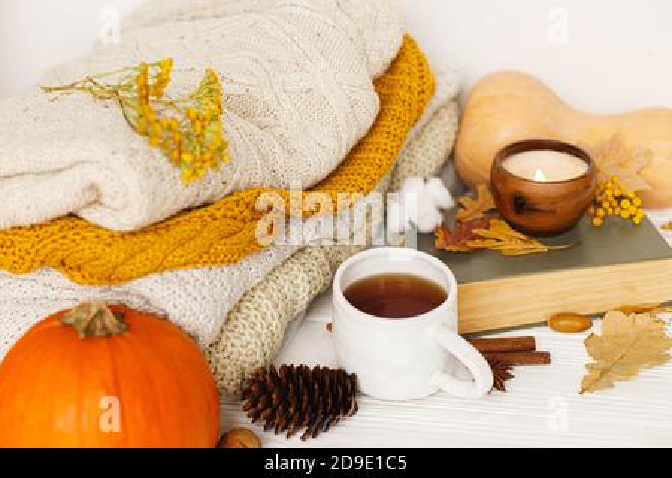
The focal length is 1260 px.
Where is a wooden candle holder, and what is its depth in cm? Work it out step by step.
Position in the image: (542, 196)
Opposite edges: (490, 187), (593, 196)
Size in the image = sqrt((593 - 490)^2 + (196 - 187)^2) = 103 px
Actual size: about 8.1 cm
Depth = focal length * actual size / size in the image = 1260 * 8.1 / 103 = 99.1 cm
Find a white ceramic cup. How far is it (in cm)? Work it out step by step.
Position in the image: (405, 338)
Opposite edges: (342, 265), (466, 398)
Size in the image = sqrt((466 - 342)^2 + (398 - 265)^2) = 182 px
Actual size: about 12.7 cm
Depth = focal length * actual size / size in the image = 1260 * 12.7 / 182 = 87.9 cm
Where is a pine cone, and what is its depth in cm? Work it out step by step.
Position in the image: (300, 399)
Opposite edges: (244, 401), (356, 398)
Size in the image = sqrt((356 - 244)^2 + (401 - 398)^2) = 112 px
Actual size: about 7.8 cm
Depth = focal length * actual size / size in the image = 1260 * 7.8 / 112 = 87.8 cm
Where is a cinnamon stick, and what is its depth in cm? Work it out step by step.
Position in the image: (505, 344)
Opposite edges: (472, 344), (535, 344)
Size in the image = 535 - 472 = 63 px
Actual size: about 4.7 cm
Depth = focal length * actual size / size in the image = 1260 * 4.7 / 63 = 94.0 cm
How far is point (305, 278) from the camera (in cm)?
94.7
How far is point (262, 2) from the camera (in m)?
1.04
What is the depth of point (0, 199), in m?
0.82
